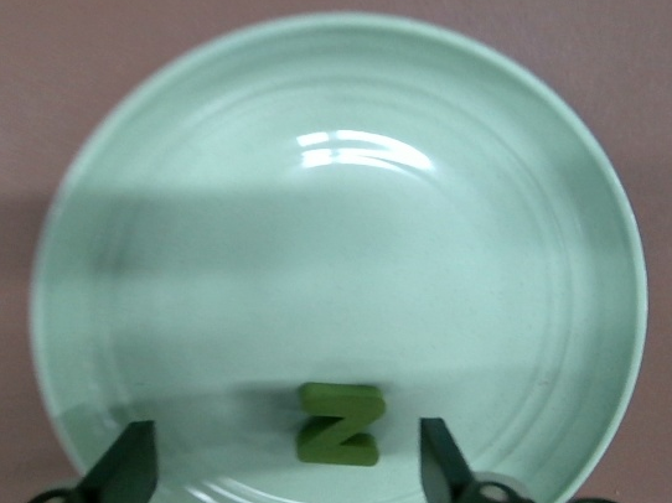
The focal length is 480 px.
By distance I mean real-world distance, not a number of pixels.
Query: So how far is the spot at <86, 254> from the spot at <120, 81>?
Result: about 6.1 centimeters
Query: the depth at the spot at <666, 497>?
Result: about 20.4 centimeters
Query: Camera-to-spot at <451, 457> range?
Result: about 12.3 centimeters
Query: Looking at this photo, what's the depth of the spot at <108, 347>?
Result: about 16.3 centimeters
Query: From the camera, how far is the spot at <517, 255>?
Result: about 17.4 centimeters
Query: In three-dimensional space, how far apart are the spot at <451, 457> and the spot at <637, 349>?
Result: about 8.3 centimeters
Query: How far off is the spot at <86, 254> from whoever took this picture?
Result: about 15.2 centimeters
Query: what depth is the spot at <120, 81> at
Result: about 16.2 centimeters
